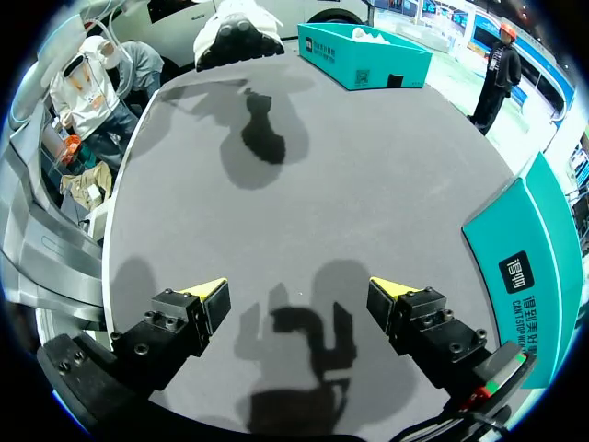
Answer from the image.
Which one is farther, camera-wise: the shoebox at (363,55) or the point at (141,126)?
point at (141,126)
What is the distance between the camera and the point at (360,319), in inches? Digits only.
7.5
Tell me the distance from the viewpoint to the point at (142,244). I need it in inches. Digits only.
9.9
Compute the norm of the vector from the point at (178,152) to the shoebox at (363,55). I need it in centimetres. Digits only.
47.1
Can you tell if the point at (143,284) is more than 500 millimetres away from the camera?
No.
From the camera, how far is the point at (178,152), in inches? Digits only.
13.6
